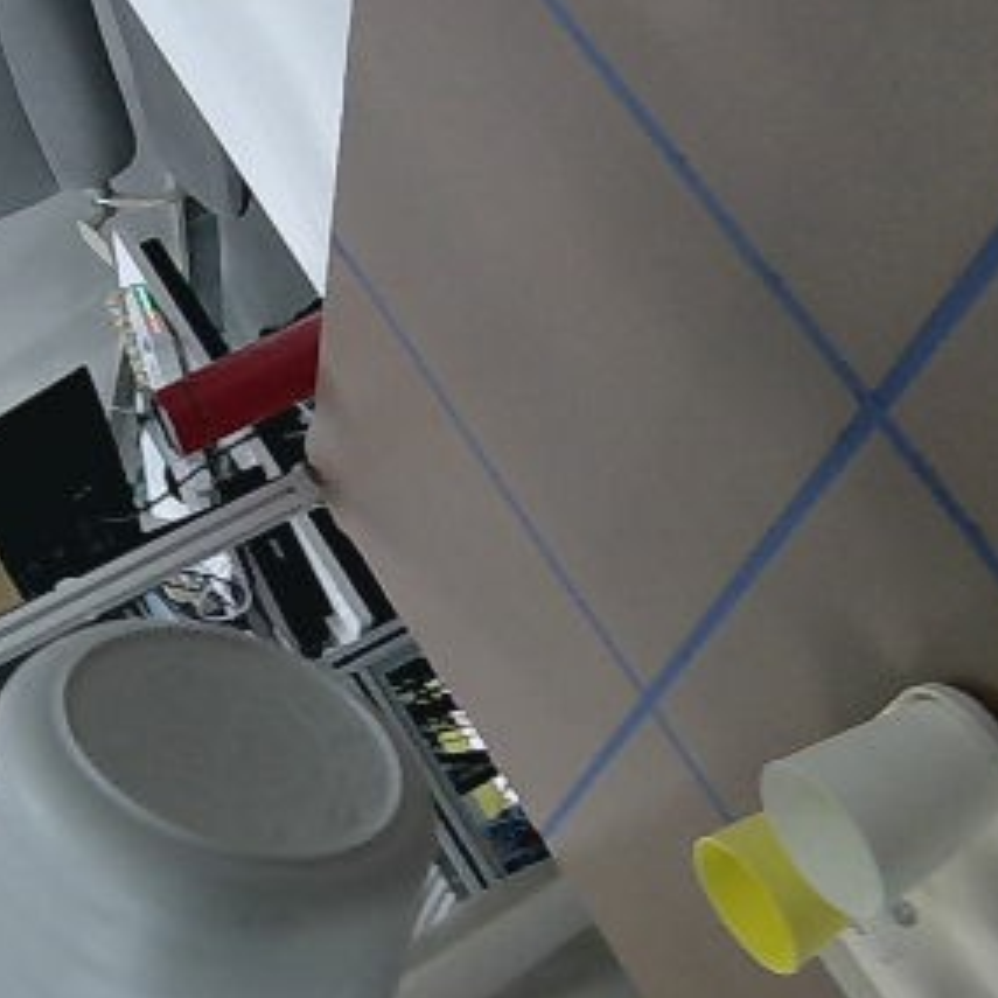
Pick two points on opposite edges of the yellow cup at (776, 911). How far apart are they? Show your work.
True size ~ 7.0 cm
Opposite edges: (716, 836), (810, 953)
Apparent size = sqrt((810 - 716)**2 + (953 - 836)**2) = 150 px
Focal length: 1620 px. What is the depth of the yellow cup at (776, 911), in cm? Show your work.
Depth = focal length * true size / apparent size = 1620 * 7.0 / 150 = 75.6 cm
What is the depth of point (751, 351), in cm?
72.7
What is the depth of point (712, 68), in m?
0.654
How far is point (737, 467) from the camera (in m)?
0.790
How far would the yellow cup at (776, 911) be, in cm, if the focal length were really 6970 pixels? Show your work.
Depth = focal length * true size / apparent size = 6970 * 7.0 / 150 = 325.3 cm
